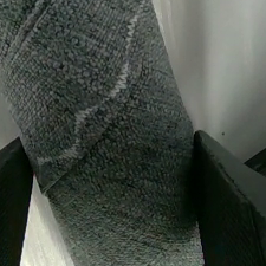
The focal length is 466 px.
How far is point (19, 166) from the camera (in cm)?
12.4
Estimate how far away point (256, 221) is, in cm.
7.9
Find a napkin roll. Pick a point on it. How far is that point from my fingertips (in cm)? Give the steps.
Where the fingertips would meet: pixel (101, 137), depth ≈ 14.9 cm
Napkin roll: pixel (83, 61), depth ≈ 10.8 cm
Ahead = object depth − fingertip depth = 10.8 − 14.9 = -4.1 cm
Right of the fingertips ≈ -0.4 cm
Down from the fingertips ≈ -2.3 cm
Distance = √(ahead² + right² + down²) = √((-4.1)² + (-0.4)² + (-2.3)²) = 4.7 cm
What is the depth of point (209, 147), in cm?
12.5
